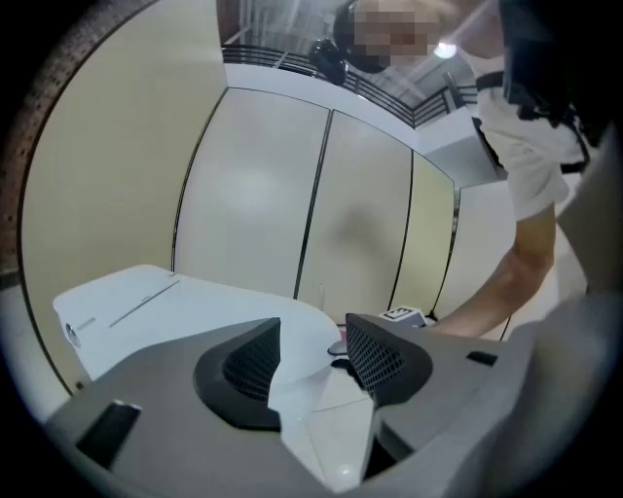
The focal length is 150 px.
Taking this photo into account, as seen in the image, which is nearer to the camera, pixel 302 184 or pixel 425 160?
pixel 302 184

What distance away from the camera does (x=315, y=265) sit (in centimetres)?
103.0

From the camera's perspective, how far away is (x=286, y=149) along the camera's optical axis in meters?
0.893

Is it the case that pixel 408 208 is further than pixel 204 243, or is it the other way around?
pixel 408 208

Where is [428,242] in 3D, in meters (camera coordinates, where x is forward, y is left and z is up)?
(1.326, -1.213, 0.027)

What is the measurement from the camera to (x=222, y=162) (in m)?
0.789

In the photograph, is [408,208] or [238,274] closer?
[238,274]

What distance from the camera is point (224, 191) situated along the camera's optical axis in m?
0.815

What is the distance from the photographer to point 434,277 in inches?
55.83

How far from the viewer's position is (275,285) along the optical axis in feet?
3.178

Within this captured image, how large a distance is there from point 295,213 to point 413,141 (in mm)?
2629

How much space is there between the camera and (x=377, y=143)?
1068 mm

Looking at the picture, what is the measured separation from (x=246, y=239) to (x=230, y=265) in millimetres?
199

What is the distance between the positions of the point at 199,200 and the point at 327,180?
87.0cm

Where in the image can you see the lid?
[195, 301]

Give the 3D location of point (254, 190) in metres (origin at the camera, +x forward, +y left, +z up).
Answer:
(0.868, 0.377, 0.352)

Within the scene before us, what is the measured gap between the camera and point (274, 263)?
95.0 centimetres

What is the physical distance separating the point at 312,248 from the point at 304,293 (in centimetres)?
33.1
